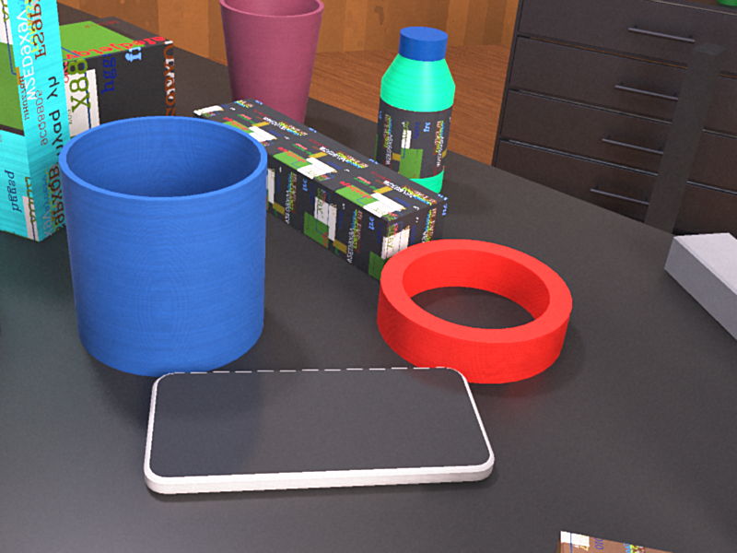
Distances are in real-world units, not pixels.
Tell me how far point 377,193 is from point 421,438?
0.17 metres

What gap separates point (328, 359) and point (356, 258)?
90 millimetres

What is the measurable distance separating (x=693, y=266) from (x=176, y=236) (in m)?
0.30

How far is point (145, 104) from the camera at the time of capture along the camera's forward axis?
0.60 meters

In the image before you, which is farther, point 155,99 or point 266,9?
point 266,9

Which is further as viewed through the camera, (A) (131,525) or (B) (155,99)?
(B) (155,99)

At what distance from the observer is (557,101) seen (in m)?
2.03

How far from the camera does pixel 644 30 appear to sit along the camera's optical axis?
6.066 ft

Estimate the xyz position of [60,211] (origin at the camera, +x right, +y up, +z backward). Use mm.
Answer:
(-178, 38, -510)

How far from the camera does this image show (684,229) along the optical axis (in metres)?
2.05

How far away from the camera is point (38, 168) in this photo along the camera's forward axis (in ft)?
1.58

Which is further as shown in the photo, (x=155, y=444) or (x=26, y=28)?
(x=26, y=28)

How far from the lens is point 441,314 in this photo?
47.1 centimetres

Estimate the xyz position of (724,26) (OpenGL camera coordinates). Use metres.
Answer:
(0.733, 0.515, -1.816)

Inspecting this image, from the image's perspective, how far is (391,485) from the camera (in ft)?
1.18

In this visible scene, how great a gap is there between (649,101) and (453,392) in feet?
5.59

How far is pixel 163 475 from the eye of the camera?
13.55 inches
